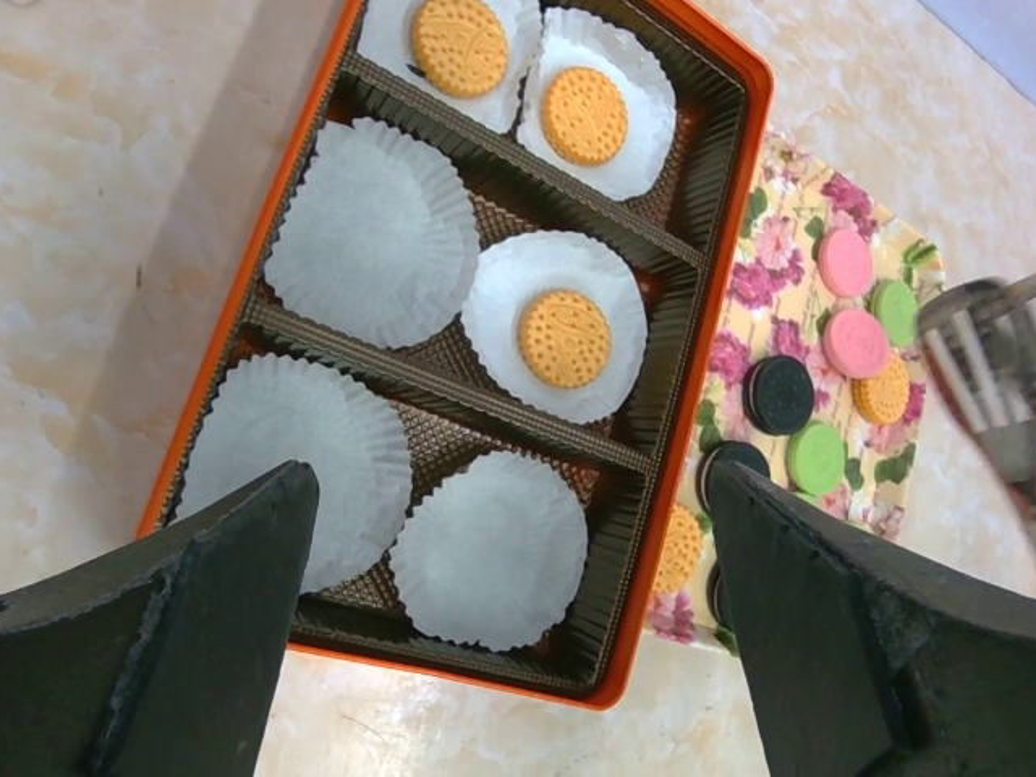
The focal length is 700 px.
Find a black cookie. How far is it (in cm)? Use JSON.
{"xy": [777, 389], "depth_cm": 39.9}
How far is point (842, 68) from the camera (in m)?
0.466
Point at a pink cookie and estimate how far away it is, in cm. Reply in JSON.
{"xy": [853, 335], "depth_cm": 43.3}
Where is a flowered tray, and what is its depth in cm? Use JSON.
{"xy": [805, 203], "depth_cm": 43.7}
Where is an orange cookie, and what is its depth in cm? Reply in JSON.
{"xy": [581, 104], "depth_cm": 35.1}
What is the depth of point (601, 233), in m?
0.334
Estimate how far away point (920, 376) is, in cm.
46.8
